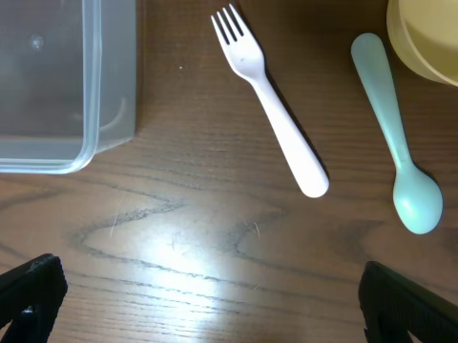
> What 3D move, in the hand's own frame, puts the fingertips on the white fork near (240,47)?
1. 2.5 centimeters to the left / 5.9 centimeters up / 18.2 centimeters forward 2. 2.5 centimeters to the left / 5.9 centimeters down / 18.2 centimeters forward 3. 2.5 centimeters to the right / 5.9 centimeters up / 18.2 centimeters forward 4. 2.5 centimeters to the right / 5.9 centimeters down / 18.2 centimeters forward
3
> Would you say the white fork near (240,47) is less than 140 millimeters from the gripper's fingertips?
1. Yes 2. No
2
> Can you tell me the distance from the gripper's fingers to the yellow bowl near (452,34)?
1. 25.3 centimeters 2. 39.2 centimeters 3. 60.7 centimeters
1
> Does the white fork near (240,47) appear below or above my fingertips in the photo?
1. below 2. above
2
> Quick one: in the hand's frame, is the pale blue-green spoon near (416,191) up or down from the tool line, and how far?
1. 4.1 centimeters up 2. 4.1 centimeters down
2
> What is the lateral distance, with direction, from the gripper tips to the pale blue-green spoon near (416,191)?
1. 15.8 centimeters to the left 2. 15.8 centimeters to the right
2
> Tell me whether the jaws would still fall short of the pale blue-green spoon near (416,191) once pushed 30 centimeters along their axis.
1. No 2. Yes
1
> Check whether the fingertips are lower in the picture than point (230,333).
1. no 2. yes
1
